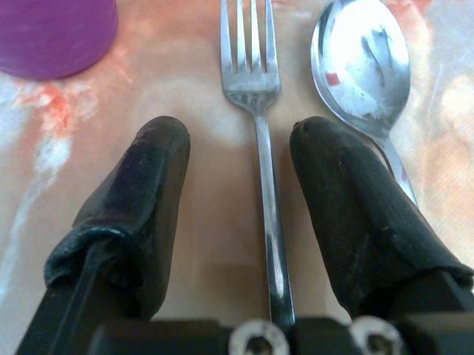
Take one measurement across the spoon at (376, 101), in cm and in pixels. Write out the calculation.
Actual span ≈ 3.2 cm
Edge pixels: (326, 104), (406, 100)
Apparent span = √((406 - 326)² + (104 - 100)²) = 80 px
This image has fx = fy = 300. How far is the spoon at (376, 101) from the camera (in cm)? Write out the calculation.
Distance from the camera = focal length × actual span / apparent span = 300 × 3.2 / 80 = 12.0 cm
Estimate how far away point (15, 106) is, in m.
0.11
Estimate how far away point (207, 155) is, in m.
0.11
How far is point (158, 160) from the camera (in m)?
0.07
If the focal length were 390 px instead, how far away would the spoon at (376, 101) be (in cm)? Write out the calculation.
Distance from the camera = focal length × actual span / apparent span = 390 × 3.2 / 80 = 15.6 cm
